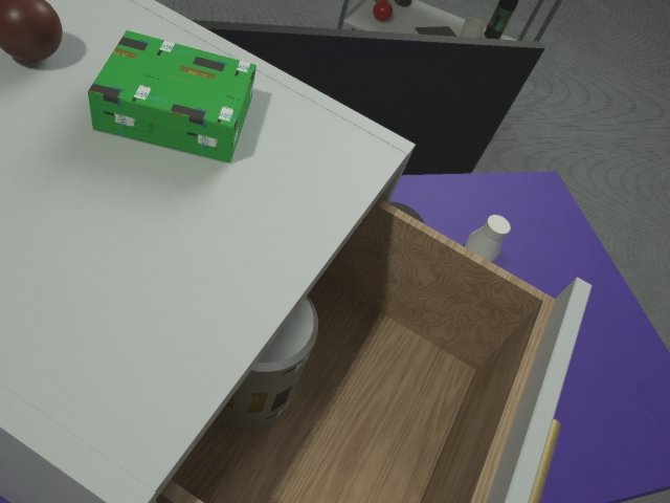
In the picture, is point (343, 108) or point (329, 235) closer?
point (329, 235)

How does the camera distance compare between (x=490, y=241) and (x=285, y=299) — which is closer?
(x=285, y=299)

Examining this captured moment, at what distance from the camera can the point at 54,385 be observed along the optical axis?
0.26 meters

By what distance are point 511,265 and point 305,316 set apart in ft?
1.83

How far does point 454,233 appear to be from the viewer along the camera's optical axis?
34.31 inches

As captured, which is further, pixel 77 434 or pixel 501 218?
pixel 501 218

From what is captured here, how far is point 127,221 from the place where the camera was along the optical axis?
326mm

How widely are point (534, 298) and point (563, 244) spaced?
53.6cm

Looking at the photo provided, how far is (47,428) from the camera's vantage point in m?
0.25

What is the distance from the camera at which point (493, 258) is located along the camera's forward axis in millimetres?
733

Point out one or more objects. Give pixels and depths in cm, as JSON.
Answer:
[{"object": "box", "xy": [173, 96], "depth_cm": 35.0}]

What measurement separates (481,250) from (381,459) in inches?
14.02

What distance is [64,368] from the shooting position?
26.9 centimetres

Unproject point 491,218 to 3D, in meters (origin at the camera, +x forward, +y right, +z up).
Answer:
(0.712, 0.196, 0.041)

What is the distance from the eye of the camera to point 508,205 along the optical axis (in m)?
0.94

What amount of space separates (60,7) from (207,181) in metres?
0.20

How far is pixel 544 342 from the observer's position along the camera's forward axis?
389 mm

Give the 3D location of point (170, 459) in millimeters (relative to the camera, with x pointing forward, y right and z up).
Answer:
(255, -74, -93)
